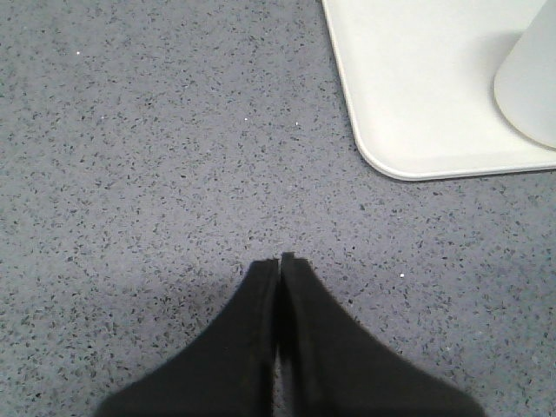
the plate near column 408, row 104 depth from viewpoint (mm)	303
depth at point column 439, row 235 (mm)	259
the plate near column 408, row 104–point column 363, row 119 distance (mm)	37
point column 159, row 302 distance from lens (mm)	231
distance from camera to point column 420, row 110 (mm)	301
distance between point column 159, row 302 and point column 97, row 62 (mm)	179
